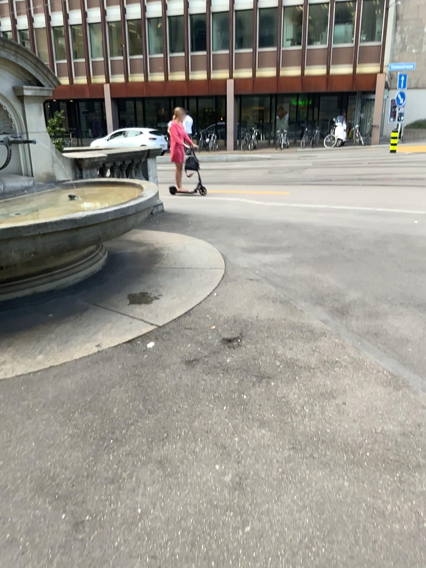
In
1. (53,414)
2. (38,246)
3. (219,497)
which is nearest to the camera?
(219,497)

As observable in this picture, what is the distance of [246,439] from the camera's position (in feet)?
7.69

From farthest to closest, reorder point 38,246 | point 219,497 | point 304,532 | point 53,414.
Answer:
point 38,246, point 53,414, point 219,497, point 304,532

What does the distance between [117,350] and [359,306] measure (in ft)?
6.64

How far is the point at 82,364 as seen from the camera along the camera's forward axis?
121 inches

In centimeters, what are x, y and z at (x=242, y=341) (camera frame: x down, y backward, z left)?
(45, -338, -21)

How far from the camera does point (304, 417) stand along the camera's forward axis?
8.23 ft

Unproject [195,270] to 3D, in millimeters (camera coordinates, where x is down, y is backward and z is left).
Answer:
(-72, -4859, 172)

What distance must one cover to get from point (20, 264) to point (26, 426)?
69.3 inches

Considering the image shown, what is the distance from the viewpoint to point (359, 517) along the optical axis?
1.88 metres

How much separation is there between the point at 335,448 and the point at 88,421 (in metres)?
1.26

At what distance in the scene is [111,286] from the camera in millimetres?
4414

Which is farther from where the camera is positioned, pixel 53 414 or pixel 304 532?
pixel 53 414

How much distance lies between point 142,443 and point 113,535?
1.79ft

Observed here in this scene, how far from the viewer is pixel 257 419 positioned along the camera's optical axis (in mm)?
2498

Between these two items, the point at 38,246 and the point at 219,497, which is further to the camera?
the point at 38,246

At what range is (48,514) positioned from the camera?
1.89 m

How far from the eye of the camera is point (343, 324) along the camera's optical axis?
3627 millimetres

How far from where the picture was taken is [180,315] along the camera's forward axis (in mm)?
3818

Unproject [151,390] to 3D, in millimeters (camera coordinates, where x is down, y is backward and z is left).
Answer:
(660, -2783, 359)

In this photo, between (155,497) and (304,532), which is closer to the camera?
(304,532)

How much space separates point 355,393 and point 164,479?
4.02 feet

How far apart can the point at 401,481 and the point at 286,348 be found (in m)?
1.32
